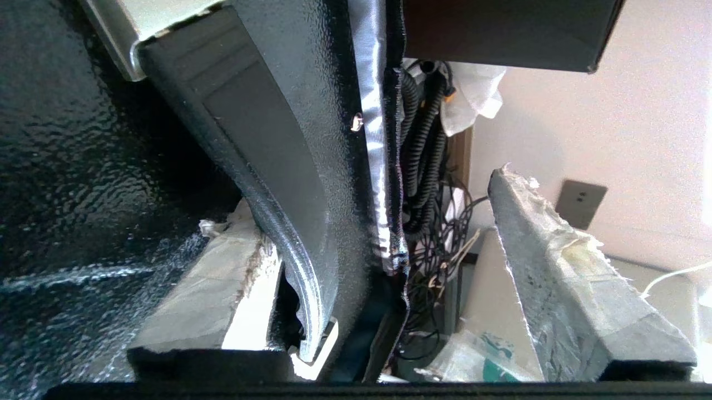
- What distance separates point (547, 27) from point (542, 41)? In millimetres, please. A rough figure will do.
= 9
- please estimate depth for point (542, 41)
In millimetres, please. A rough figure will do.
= 215
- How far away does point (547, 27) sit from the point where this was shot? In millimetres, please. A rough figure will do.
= 208
